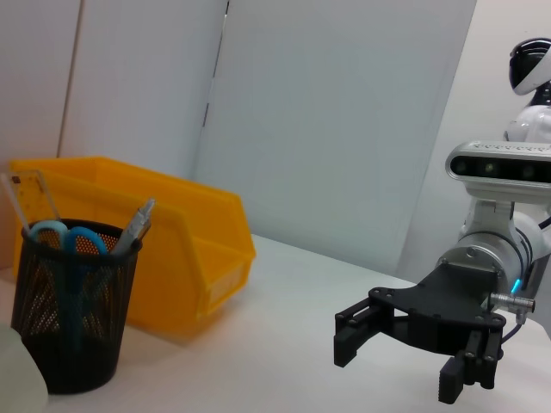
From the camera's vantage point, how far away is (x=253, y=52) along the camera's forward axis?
906 millimetres

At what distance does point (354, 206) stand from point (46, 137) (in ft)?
1.693

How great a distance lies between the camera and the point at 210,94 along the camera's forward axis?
36.88 inches

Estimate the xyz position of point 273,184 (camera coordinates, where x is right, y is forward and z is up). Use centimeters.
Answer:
(0.6, 92.9, 4.3)

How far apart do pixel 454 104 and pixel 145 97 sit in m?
2.220

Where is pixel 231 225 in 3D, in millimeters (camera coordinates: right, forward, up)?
(-43, 582, -19)

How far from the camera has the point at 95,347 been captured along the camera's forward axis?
1.217 feet

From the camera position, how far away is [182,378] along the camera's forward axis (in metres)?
0.425

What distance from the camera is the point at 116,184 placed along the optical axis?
61.2 centimetres

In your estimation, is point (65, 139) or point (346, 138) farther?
point (346, 138)

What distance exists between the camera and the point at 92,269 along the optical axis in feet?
1.149

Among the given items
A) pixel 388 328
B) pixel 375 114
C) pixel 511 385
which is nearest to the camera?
pixel 388 328

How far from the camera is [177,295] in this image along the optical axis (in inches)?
18.44

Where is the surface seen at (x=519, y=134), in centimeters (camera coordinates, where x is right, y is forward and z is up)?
(92.1, 195.3, 27.3)

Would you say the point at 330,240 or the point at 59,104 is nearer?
the point at 59,104

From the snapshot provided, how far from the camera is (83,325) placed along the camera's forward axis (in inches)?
14.22

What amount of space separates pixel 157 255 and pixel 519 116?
1893 millimetres

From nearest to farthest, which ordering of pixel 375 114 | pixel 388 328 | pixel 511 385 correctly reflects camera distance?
pixel 388 328, pixel 511 385, pixel 375 114

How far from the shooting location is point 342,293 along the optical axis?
28.30 inches

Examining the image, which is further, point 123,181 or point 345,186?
point 345,186

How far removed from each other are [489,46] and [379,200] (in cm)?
202.7

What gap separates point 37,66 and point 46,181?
11.7cm

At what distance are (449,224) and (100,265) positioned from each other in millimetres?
2544
